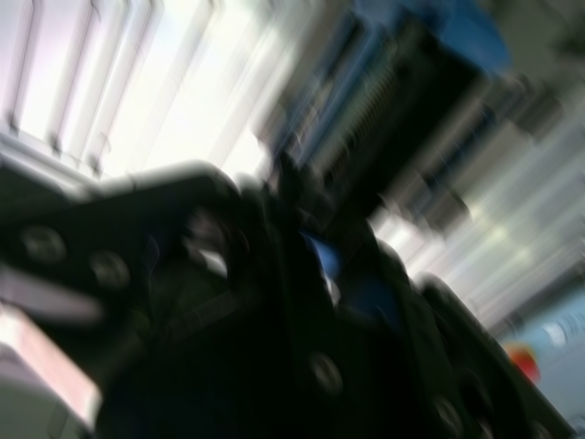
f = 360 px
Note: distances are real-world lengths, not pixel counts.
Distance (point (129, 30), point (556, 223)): 0.435 meters.
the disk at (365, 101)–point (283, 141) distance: 0.096 meters.
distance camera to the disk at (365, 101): 0.114 meters.
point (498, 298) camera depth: 0.415 meters.
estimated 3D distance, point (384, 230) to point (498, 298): 0.168 meters.
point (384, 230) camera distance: 0.377 meters.
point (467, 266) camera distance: 0.395 meters.
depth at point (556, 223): 0.361 meters.
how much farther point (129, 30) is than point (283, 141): 0.086 meters.
